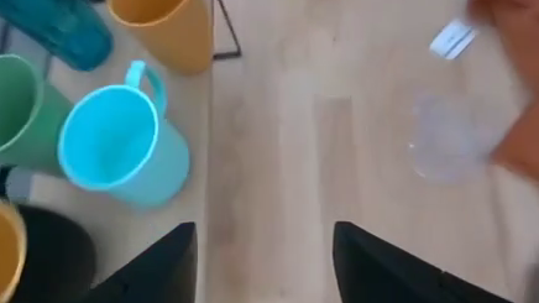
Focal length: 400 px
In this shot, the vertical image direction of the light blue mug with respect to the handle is down.
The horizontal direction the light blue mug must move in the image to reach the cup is left.
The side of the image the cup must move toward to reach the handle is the right.
